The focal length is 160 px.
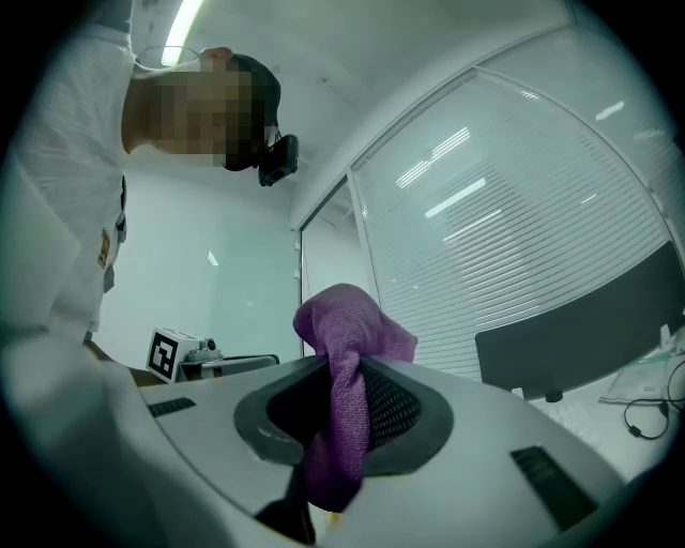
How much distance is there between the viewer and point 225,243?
1.35 m

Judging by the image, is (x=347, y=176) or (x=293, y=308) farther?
(x=293, y=308)

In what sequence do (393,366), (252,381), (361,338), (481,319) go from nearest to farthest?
(252,381) < (393,366) < (361,338) < (481,319)

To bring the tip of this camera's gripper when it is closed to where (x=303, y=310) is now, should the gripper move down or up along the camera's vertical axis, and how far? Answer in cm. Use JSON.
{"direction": "up", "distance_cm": 2.1}

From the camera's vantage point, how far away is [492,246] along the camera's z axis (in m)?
0.44

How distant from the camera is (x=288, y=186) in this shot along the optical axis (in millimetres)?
2162

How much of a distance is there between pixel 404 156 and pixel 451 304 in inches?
34.70

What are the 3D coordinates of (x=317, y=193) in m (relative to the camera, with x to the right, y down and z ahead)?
(-0.267, -0.831, 1.573)

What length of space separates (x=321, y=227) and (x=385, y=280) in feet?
5.97

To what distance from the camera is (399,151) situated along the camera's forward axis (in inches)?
34.16

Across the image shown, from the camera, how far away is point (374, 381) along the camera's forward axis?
82 millimetres

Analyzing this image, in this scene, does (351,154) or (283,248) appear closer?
(351,154)

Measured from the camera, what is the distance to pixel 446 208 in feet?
1.97

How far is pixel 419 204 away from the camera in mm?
715

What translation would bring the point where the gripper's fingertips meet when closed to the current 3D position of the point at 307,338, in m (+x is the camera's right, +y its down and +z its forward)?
(-0.022, 0.001, 0.021)

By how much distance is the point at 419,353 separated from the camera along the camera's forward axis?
1.906 ft

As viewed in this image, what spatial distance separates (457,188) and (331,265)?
174.3cm

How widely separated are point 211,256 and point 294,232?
0.94 meters

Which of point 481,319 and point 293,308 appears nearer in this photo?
point 481,319

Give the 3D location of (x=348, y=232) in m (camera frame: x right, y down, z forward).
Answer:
(0.085, -0.644, 2.540)

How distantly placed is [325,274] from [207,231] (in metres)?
1.42

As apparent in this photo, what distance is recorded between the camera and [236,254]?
4.509ft

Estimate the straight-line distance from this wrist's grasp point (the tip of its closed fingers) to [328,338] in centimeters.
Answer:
0.8

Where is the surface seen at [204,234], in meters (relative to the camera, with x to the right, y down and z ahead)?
(-1.331, -0.368, 1.264)

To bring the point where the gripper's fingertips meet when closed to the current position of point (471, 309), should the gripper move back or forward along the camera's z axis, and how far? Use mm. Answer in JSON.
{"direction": "forward", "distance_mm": 365}

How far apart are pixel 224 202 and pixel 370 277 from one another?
179.2 cm

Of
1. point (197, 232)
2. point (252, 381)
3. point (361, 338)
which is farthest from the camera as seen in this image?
point (197, 232)
